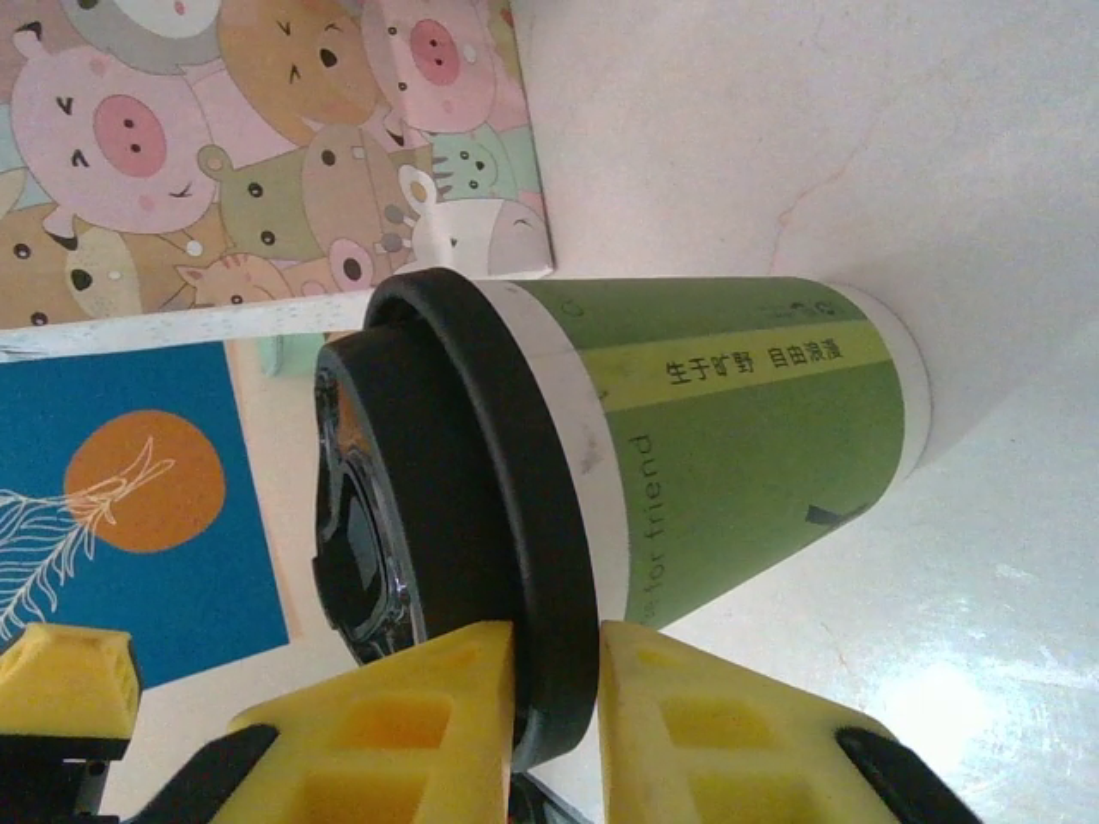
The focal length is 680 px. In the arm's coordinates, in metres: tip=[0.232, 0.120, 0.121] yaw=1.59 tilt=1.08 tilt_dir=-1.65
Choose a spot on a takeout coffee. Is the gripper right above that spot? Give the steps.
Takeout coffee: pixel (722, 447)
Where the gripper would land: (673, 609)
Error right in the picture ≈ -0.010 m (as if seen from straight overhead; perspective puts the point's pixel right of the landing spot)
Error up in the picture ≈ 0.020 m
Picture right, in the arm's axes = (cos(yaw), sin(yaw)) = (cos(1.59), sin(1.59)) = (-0.019, 1.000)
Picture up, in the arm's axes = (-sin(yaw), cos(yaw)) = (-1.000, -0.019)
Move = error right · picture right + error up · picture up = -0.010 · (-0.019, 1.000) + 0.020 · (-1.000, -0.019) = (-0.020, -0.010) m
New position = tip + move = (0.232, 0.120) + (-0.020, -0.010) = (0.212, 0.110) m
Length of the move = √((-0.020)² + (-0.010)²) = 0.022 m
Lined up (within 0.02 m)? 0.022 ≥ 0.02, so no
